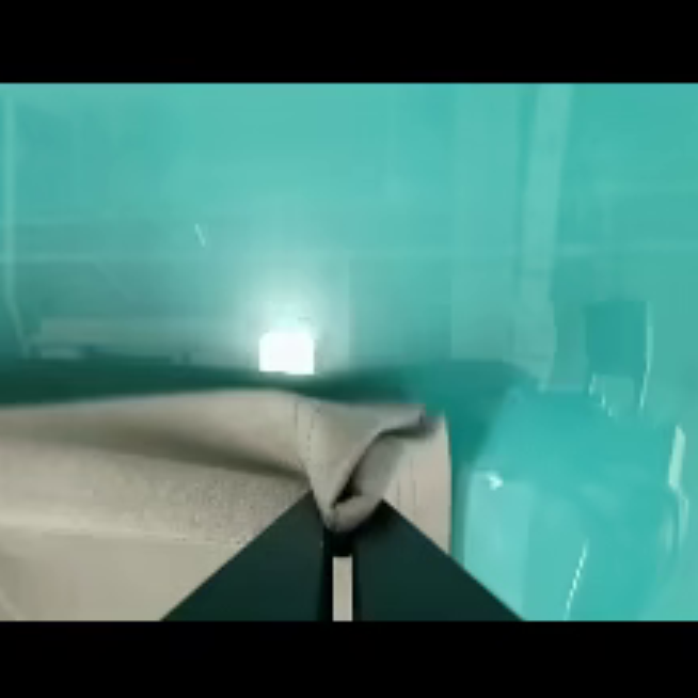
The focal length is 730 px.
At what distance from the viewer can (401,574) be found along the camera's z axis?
0.118 metres

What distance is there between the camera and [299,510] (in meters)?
0.147

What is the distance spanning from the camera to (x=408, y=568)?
0.121m

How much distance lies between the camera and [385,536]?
135 mm

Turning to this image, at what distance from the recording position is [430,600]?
0.360 ft
